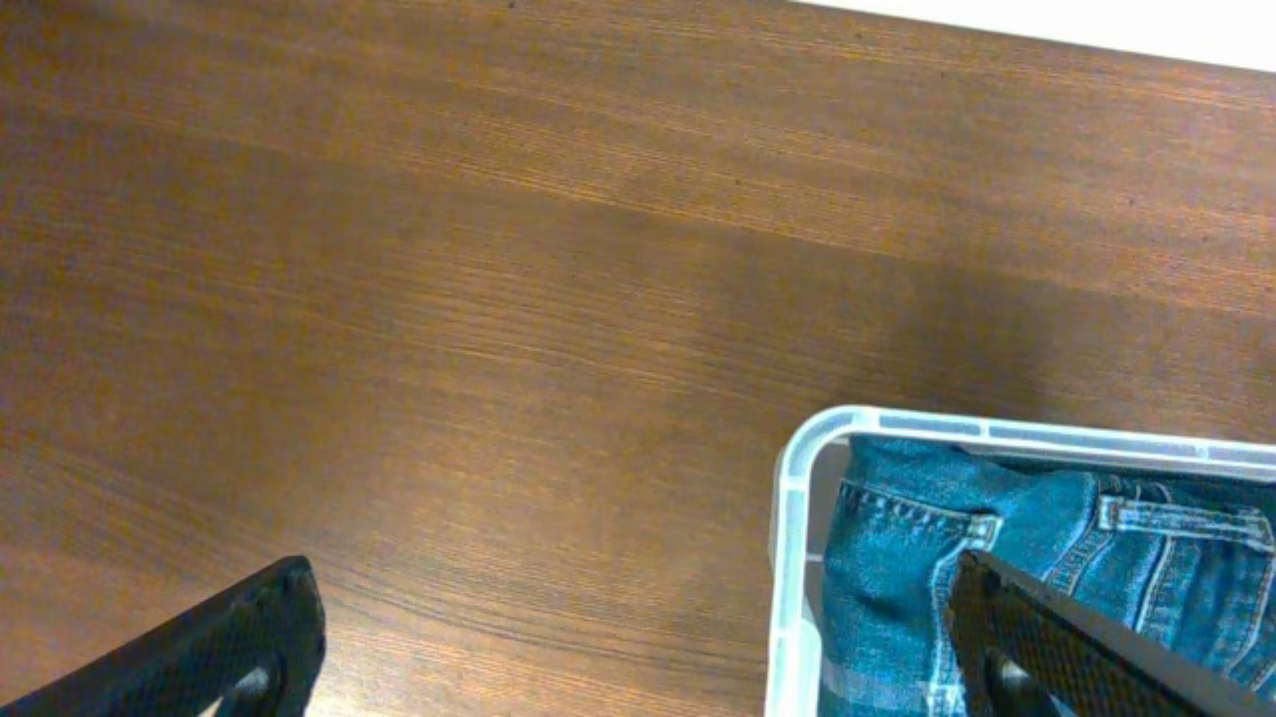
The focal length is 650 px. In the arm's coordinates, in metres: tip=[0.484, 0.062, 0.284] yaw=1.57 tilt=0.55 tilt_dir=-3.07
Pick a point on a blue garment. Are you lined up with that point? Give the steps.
Blue garment: at (1153, 546)
Where the gripper would land: (660, 462)
Gap right in the image ≈ 0.203 m
Gap up in the image ≈ -0.025 m
Image right, in the arm's axes = (cos(yaw), sin(yaw)) = (cos(1.57), sin(1.57)) = (0.001, 1.000)
Image up, in the arm's axes = (-sin(yaw), cos(yaw)) = (-1.000, 0.001)
Move = gap right × image right + gap up × image up = 0.203 × (0.001, 1.000) + (-0.025) × (-1.000, 0.001) = (0.025, 0.203) m
New position = tip + move = (0.484, 0.062) + (0.025, 0.203) = (0.509, 0.265) m
Length of the move = √(0.025² + 0.203²) = 0.205 m
Lined up (within 0.02 m)? 0.205 ≥ 0.02, so no
